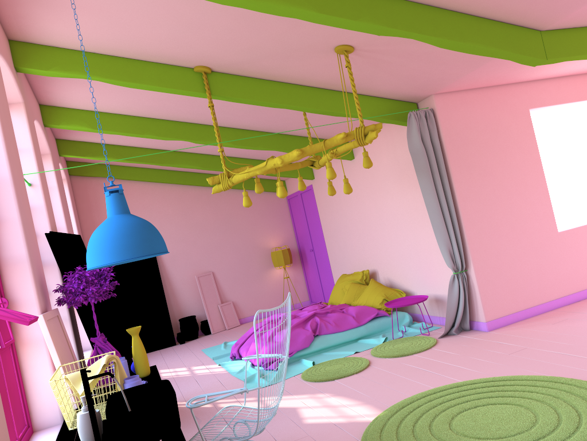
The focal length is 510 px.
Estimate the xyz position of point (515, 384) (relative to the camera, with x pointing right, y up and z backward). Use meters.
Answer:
(1.81, -1.28, -4.13)

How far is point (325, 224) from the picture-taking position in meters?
10.0

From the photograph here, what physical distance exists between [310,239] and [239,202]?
6.07ft

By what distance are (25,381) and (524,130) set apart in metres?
6.17

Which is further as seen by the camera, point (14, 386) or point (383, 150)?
point (383, 150)

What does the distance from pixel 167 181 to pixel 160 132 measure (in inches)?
141

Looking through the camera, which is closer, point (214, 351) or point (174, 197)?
point (214, 351)

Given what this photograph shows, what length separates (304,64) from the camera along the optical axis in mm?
5412

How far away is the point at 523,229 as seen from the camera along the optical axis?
6.41m

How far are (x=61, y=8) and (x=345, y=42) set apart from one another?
256 centimetres

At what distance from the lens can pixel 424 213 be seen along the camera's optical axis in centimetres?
683

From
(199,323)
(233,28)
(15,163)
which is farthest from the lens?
(199,323)

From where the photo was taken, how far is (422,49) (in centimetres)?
498

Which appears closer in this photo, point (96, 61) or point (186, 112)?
point (96, 61)

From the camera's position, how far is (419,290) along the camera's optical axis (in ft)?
24.0

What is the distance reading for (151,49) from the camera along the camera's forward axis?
5.15 meters

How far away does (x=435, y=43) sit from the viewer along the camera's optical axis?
430 cm

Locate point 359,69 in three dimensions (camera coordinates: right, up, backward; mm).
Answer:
(711, 1694, -5507)

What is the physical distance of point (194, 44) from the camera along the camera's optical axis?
5011 mm

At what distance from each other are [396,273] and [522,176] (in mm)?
2320

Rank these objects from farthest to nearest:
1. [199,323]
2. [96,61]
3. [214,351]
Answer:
[199,323], [214,351], [96,61]

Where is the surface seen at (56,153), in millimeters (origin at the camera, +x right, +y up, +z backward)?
(-3795, 1163, -8139)

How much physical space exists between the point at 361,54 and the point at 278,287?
7214 mm
